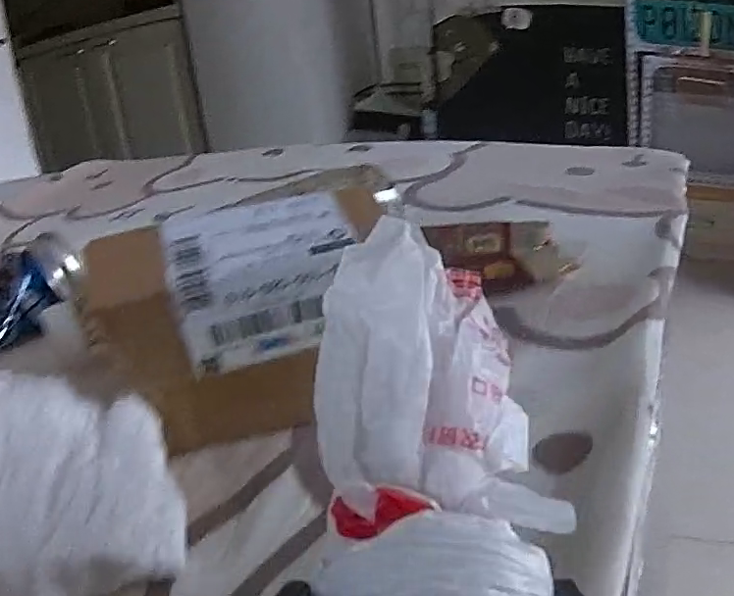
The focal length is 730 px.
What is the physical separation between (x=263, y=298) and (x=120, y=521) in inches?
3.90

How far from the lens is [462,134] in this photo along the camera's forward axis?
2278 millimetres

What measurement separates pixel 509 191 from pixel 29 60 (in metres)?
2.773

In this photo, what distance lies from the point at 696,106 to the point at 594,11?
0.394m

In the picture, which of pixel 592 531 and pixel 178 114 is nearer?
pixel 592 531

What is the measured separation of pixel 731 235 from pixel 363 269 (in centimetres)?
208.8

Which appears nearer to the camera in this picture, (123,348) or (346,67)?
(123,348)

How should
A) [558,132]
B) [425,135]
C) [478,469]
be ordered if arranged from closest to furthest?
[478,469], [558,132], [425,135]

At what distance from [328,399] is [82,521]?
0.136 meters

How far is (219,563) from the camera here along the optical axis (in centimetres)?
24.6

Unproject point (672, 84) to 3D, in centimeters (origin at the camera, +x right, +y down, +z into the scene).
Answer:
(81.8, -61.6, 183.8)

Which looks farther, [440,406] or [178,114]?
[178,114]

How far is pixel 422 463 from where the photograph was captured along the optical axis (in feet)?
0.458

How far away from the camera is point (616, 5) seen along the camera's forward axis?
1.862 meters

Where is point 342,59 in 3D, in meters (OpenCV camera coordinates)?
(-0.096, -0.846, 2.489)

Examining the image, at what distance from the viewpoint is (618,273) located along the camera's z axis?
40.5 cm

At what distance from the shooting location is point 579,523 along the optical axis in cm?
23.3

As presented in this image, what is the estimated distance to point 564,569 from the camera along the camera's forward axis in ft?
0.707

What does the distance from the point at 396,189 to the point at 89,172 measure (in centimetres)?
45.9

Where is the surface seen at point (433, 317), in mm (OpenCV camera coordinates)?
(14, 4, 153)

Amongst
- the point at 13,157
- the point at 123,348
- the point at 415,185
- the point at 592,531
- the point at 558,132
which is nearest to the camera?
the point at 592,531

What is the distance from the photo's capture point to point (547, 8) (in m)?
1.979

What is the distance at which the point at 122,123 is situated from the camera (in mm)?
2668
